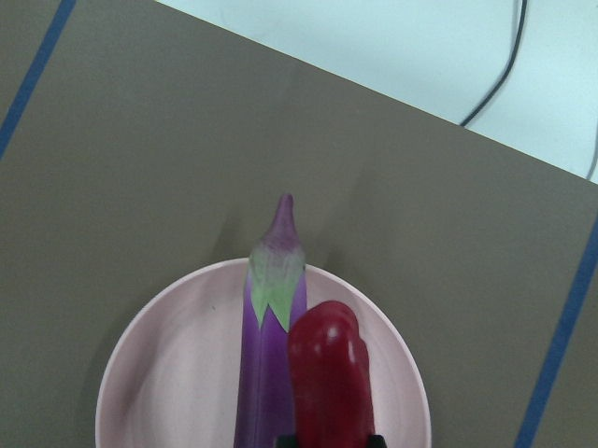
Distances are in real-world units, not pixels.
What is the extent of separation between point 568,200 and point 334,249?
0.16m

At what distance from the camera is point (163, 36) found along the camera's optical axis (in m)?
0.31

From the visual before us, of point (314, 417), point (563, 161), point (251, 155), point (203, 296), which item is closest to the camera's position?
point (314, 417)

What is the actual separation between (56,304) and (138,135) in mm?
130

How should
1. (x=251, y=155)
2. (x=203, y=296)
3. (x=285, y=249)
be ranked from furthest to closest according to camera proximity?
(x=251, y=155), (x=203, y=296), (x=285, y=249)

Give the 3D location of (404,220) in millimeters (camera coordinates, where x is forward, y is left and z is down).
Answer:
(294, -71, -3)

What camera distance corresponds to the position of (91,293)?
0.30m

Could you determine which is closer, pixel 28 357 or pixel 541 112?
pixel 28 357

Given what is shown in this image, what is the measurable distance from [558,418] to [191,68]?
1.124 ft

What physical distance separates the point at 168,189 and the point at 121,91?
80 mm

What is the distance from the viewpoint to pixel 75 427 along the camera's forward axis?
11.47 inches

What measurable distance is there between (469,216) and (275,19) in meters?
0.26

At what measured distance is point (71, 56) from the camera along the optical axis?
31.2 centimetres

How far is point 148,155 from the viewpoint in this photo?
304 millimetres

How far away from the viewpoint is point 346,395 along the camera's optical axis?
0.466 feet

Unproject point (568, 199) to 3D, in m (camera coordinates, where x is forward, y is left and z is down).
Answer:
(0.291, -0.182, -0.018)

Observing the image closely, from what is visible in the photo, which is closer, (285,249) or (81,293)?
(285,249)

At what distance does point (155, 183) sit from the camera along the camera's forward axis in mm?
303

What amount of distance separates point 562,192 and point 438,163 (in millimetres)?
85

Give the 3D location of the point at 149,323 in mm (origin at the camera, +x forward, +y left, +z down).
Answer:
(271, 94, 61)

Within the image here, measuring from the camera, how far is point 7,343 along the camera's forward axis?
0.975 feet

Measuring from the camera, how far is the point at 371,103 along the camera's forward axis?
302 millimetres

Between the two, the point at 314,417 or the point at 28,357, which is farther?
the point at 28,357
